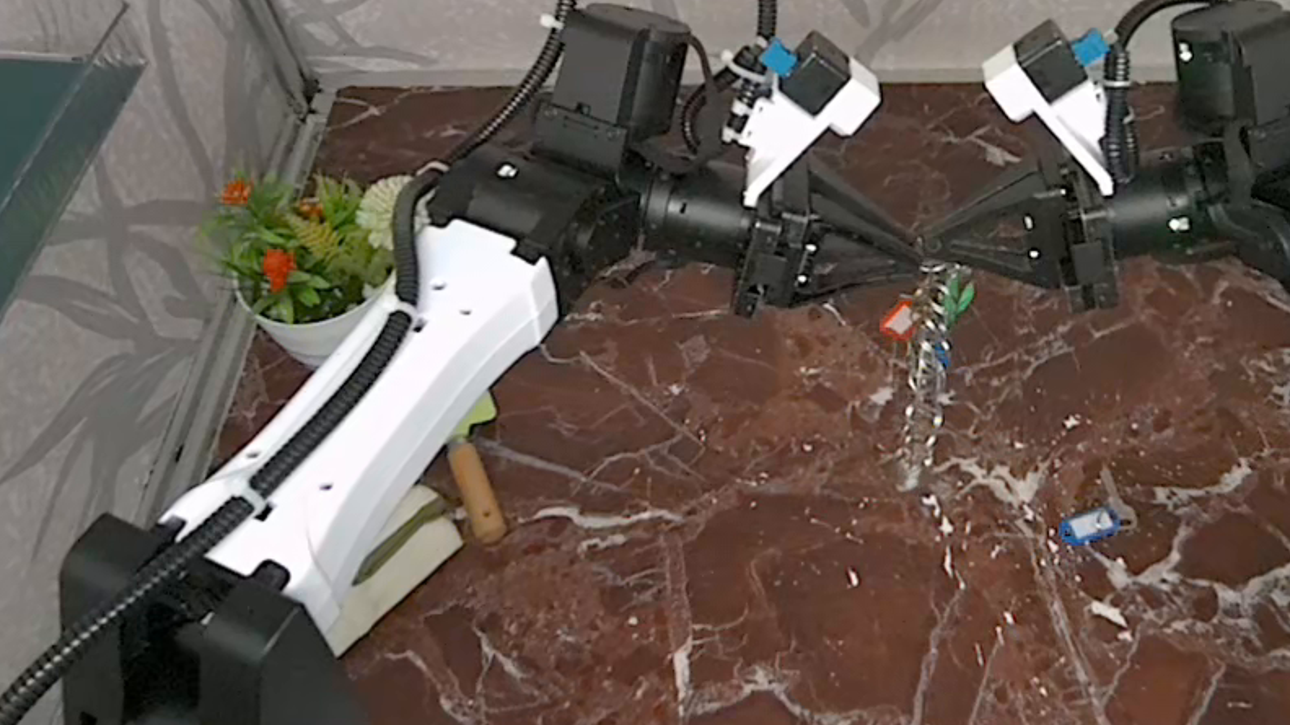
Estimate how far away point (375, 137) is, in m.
1.200
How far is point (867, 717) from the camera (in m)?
0.840
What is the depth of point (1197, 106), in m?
0.640
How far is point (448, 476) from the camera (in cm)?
94.4
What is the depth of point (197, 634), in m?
0.479
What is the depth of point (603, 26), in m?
0.613
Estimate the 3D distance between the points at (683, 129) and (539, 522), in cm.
42.4
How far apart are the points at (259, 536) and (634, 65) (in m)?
0.278
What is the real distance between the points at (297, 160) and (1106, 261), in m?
0.897
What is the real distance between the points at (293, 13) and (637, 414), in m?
0.569
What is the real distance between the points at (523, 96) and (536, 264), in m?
0.120
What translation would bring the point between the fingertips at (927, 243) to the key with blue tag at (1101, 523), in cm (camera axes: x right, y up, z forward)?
15.6, -22.8, 23.4
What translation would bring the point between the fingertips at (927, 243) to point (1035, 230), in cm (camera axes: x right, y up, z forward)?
5.8, 0.8, -2.1
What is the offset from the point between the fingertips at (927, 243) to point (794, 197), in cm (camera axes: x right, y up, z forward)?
-7.6, 2.7, -4.6
